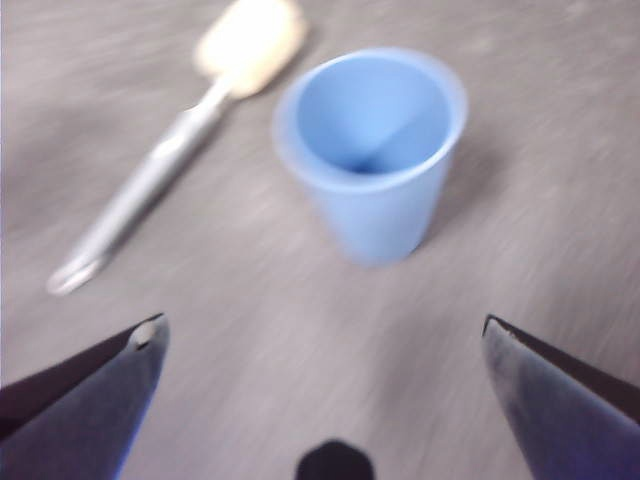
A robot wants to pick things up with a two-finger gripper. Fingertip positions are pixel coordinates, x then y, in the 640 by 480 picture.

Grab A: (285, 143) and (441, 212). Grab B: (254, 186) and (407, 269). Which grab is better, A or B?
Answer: A

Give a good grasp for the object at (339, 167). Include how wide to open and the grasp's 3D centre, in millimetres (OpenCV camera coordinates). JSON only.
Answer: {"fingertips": [[287, 160], [466, 142]], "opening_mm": 90, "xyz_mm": [23, -44, 227]}

